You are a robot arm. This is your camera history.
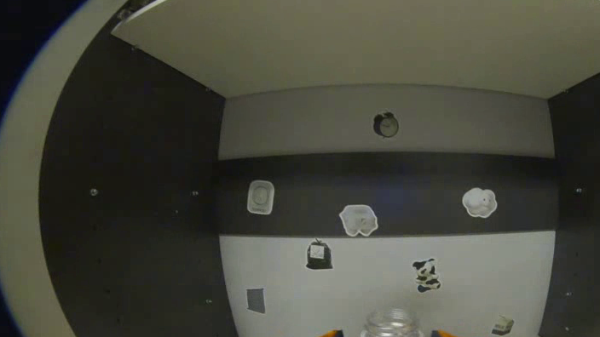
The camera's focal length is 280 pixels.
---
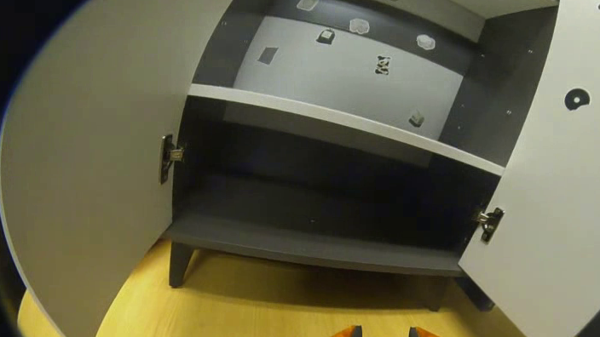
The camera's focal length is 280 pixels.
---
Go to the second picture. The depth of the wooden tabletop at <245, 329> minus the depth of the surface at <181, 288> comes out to -5.0 centimeters.
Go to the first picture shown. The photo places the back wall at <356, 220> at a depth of 30.5 centimeters.
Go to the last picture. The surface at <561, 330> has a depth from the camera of 14.0 centimeters.
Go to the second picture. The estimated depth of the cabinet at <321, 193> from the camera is 54.0 centimeters.
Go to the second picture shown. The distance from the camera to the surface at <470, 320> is 37.5 centimeters.
